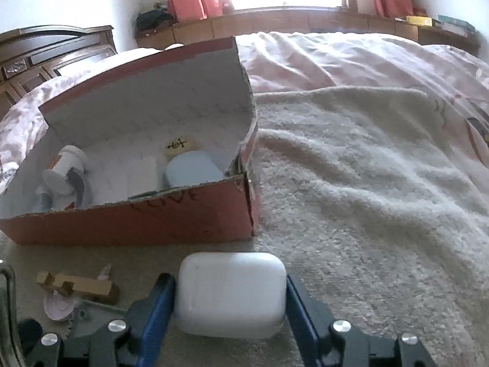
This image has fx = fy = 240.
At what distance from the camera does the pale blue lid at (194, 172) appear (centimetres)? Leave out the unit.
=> 17.7
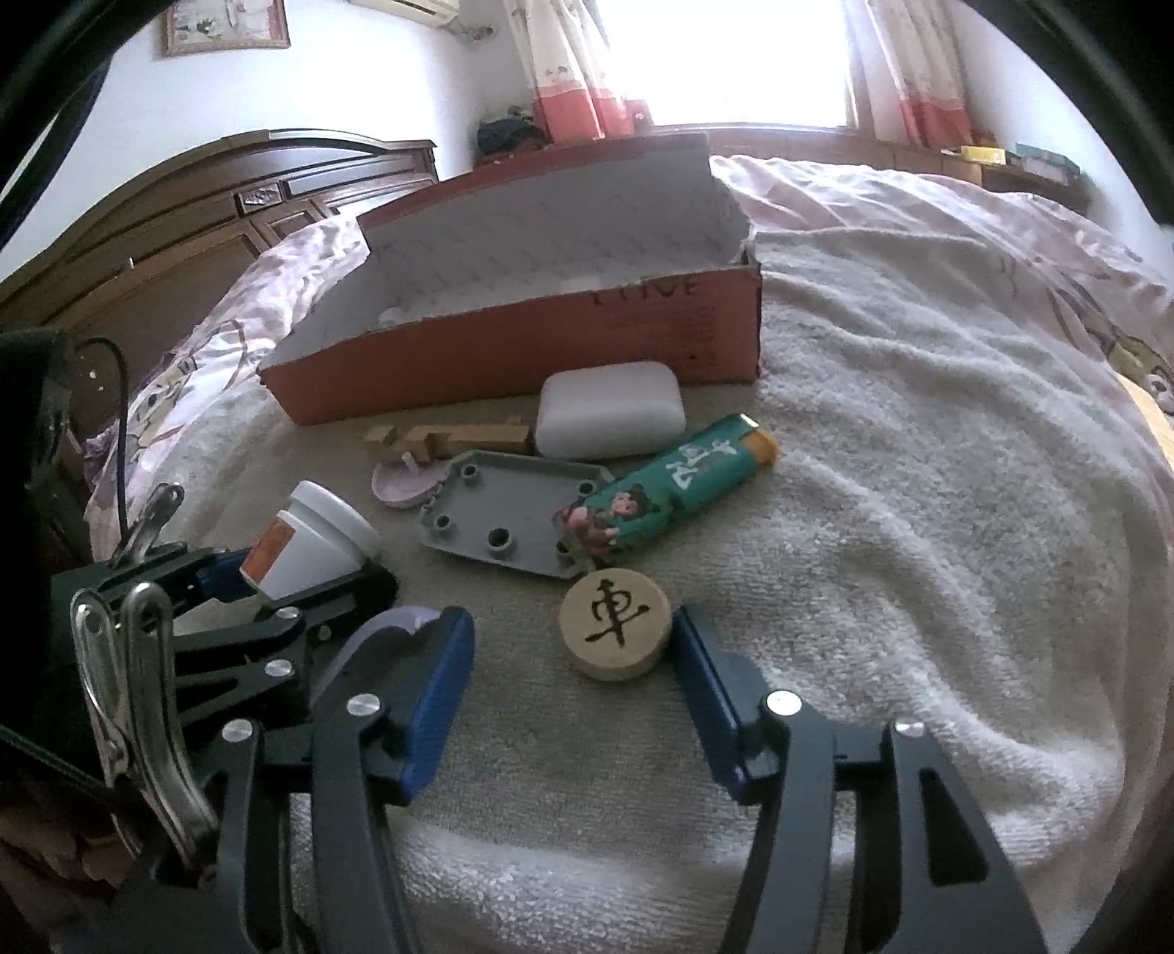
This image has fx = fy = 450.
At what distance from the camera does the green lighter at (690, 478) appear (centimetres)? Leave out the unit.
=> 13.6
